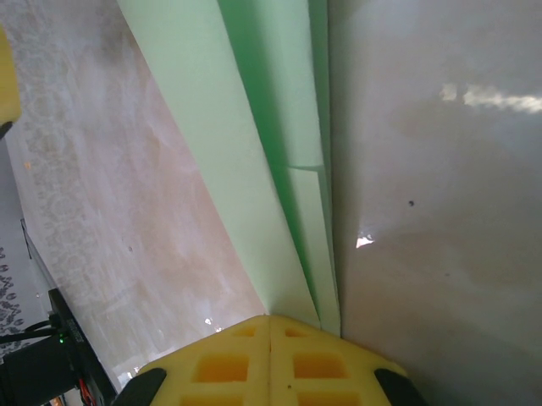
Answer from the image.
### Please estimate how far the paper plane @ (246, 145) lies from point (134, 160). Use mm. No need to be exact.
approx 84 millimeters

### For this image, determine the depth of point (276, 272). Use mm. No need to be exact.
I'd say 83 millimeters.

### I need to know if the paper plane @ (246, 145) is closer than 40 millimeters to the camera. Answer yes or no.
No.

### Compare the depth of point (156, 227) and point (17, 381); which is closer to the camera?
Looks like point (156, 227).

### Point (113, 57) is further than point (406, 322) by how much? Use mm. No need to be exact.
Roughly 70 millimeters.

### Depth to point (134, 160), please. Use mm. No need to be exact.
Estimated at 141 millimeters.

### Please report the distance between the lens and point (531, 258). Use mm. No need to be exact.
Close to 47 millimeters.

